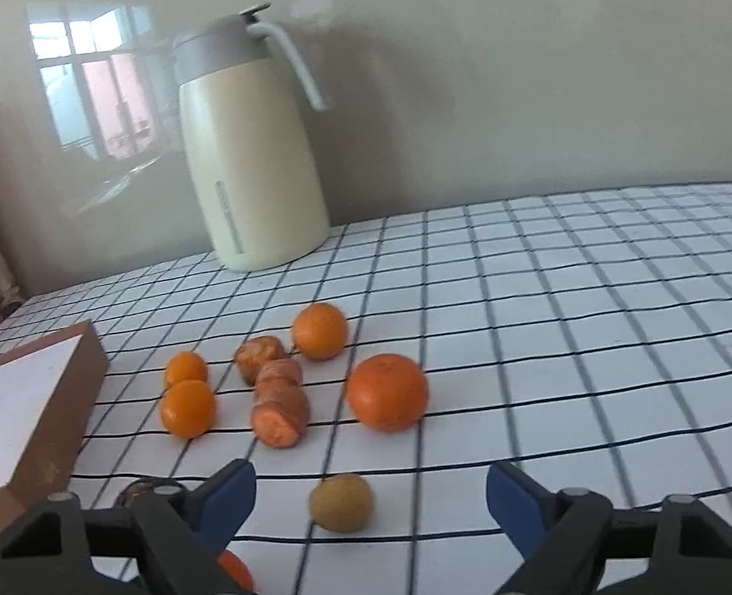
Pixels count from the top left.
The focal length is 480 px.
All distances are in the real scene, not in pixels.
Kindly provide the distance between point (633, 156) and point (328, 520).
They're about 0.554 meters apart.

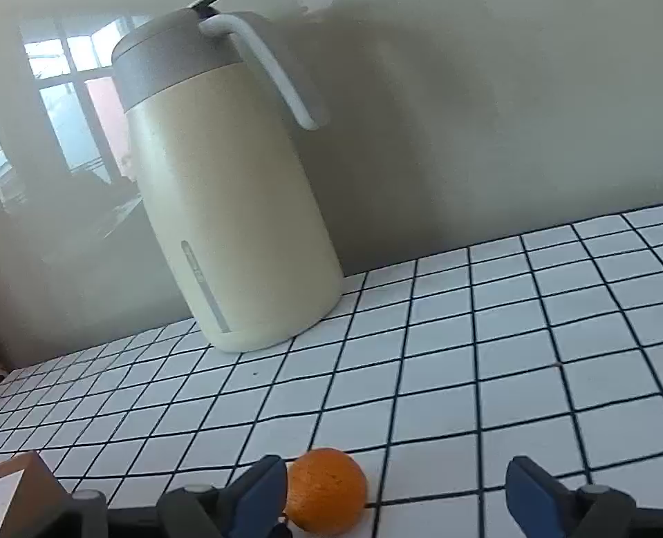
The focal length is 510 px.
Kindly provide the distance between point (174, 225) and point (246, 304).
They're about 0.081 meters apart.

